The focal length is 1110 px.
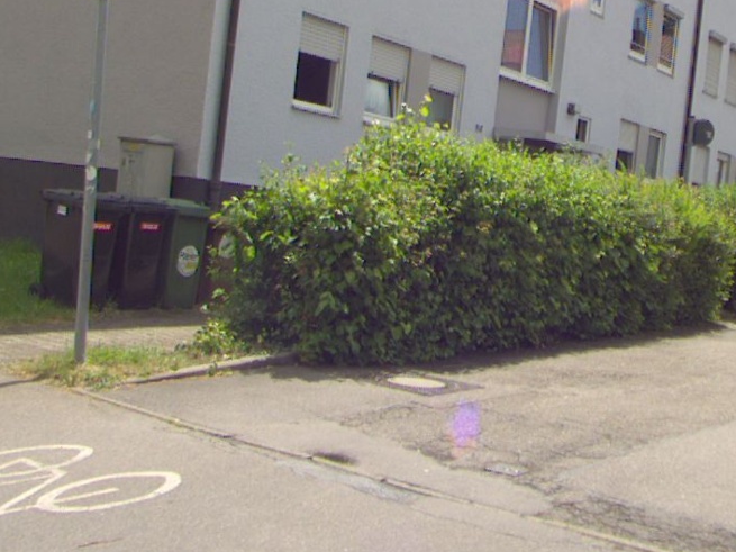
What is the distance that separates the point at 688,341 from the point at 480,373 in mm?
5337

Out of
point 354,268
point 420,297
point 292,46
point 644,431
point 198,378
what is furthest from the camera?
point 292,46

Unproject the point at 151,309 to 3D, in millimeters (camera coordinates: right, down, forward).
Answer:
(-2088, 305, 11088)

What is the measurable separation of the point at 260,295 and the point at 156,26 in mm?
5608

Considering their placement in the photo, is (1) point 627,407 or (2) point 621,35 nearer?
(1) point 627,407

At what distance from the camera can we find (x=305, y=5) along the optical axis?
14465 millimetres

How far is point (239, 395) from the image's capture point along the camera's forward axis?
7.59m

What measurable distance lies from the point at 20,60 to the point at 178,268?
5.74 m

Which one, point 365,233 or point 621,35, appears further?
point 621,35

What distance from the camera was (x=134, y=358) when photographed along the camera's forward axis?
8.05m

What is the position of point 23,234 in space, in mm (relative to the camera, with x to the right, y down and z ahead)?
(-4587, -553, 15382)

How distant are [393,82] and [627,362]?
21.9ft

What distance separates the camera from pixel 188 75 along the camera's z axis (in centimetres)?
1356

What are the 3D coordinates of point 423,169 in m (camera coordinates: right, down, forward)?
(0.53, -0.96, 10.36)

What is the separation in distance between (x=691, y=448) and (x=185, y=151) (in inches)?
323

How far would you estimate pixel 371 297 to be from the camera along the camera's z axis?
9159 mm

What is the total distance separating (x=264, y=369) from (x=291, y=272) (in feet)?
3.79

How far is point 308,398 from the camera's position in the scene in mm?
7615

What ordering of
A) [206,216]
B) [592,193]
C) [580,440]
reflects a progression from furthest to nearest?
1. [592,193]
2. [206,216]
3. [580,440]

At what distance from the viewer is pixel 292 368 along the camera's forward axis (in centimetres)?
868

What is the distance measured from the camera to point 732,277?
16.2m

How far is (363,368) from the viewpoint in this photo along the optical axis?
9.12 metres

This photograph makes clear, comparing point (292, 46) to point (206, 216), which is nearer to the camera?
point (206, 216)
